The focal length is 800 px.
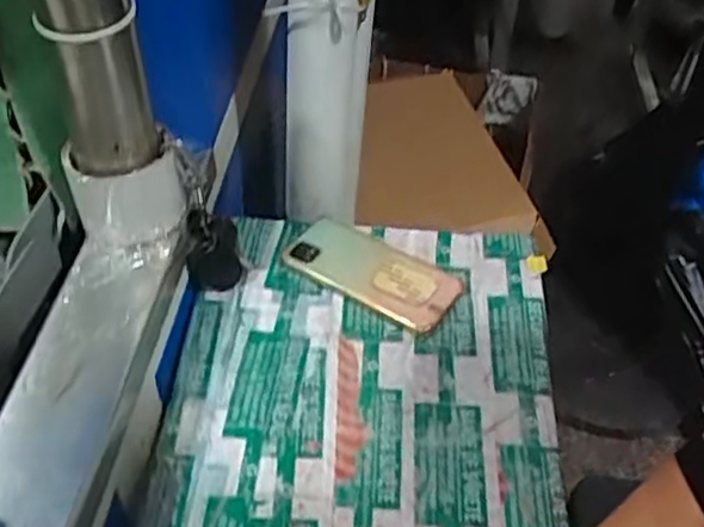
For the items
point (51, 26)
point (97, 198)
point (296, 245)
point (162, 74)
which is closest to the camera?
point (51, 26)

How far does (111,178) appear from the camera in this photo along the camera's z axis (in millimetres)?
619

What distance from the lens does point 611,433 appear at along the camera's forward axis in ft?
4.797

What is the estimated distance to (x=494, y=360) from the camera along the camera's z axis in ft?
2.274

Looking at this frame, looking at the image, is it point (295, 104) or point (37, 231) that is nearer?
point (37, 231)

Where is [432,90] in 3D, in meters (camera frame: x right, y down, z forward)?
(0.136, -0.292, 1.347)

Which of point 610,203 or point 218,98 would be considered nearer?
point 218,98

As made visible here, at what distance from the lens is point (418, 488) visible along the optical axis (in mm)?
605

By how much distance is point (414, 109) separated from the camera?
1.324 meters

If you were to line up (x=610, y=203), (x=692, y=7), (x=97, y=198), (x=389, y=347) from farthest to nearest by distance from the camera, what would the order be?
(x=692, y=7), (x=610, y=203), (x=389, y=347), (x=97, y=198)

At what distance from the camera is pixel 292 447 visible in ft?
2.018

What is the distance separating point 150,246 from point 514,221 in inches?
21.74

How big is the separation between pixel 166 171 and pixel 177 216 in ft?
0.166

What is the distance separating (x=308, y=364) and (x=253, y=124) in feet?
1.518

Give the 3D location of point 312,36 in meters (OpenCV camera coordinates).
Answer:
(-0.035, -0.201, 0.710)

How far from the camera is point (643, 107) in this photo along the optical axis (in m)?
2.307

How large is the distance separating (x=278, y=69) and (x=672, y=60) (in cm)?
151.4

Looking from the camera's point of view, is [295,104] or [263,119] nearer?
[295,104]

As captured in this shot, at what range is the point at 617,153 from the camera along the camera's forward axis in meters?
1.587

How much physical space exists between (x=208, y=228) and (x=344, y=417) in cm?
20.2

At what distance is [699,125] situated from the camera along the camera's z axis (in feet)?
5.314

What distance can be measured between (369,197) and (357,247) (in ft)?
2.042

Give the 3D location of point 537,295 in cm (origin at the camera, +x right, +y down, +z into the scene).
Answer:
(17.5, 3.0, 74.9)
